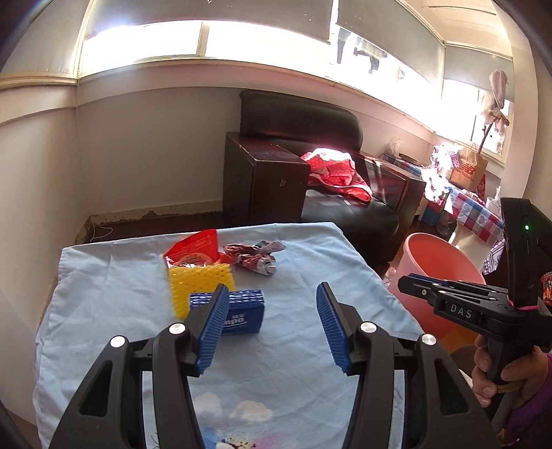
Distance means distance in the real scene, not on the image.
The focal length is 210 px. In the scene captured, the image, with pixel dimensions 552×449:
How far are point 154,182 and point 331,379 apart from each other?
1330 mm

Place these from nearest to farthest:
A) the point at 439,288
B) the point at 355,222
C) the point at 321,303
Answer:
1. the point at 321,303
2. the point at 439,288
3. the point at 355,222

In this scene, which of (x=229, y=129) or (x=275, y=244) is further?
(x=229, y=129)

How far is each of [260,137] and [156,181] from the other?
683 millimetres

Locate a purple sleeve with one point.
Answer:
(531, 411)

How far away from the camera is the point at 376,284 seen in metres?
0.295

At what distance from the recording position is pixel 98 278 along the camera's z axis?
230mm

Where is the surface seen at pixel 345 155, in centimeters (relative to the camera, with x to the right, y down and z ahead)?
(36.1, -40.1, 99.2)

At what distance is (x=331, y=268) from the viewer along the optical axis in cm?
33.4

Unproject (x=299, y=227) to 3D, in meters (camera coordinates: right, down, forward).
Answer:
(0.047, -0.014, 0.400)

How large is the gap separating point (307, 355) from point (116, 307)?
24.1cm

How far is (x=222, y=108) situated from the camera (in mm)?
1030

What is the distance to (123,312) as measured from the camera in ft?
0.666

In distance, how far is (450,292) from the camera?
0.408 feet

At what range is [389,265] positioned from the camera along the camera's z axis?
1.134 meters

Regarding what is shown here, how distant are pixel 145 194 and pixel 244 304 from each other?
1.282 meters

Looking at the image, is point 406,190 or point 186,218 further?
point 186,218

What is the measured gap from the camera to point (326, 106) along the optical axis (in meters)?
1.121
